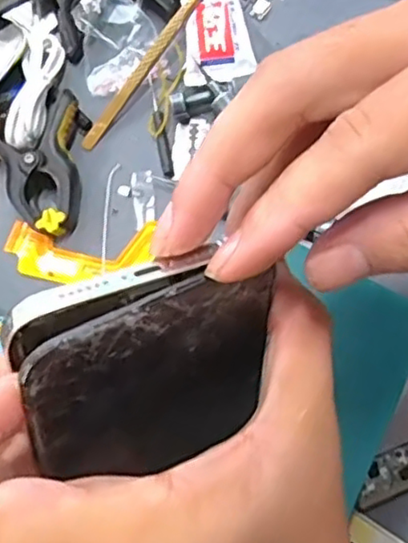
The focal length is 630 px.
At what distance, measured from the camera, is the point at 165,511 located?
174mm

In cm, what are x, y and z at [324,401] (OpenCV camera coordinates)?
(3.9, 4.0, 20.7)

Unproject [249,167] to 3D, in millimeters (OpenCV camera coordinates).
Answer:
(12, -28, 167)

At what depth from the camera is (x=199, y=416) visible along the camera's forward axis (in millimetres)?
208

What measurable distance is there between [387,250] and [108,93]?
263 millimetres

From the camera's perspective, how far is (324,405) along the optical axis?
0.678ft

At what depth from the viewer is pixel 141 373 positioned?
0.202 m

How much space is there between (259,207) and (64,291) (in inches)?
2.16

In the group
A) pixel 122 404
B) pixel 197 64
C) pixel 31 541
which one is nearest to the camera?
pixel 31 541

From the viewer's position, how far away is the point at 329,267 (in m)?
0.177

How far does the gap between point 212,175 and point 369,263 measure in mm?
51

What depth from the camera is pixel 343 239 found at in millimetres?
175

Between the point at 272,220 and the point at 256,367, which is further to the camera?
the point at 256,367

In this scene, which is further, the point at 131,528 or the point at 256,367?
the point at 256,367

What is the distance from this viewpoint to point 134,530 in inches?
6.62

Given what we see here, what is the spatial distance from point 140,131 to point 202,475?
242mm

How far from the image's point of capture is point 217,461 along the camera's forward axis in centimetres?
18.6

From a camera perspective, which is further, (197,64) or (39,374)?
(197,64)

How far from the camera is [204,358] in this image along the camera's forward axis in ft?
0.679

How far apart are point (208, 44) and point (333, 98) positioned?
0.230 meters

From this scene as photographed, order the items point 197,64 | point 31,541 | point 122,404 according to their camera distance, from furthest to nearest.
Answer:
point 197,64 > point 122,404 > point 31,541

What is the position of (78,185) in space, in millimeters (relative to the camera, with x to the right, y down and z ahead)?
(-70, -51, 371)

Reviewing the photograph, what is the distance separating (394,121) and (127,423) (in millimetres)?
117
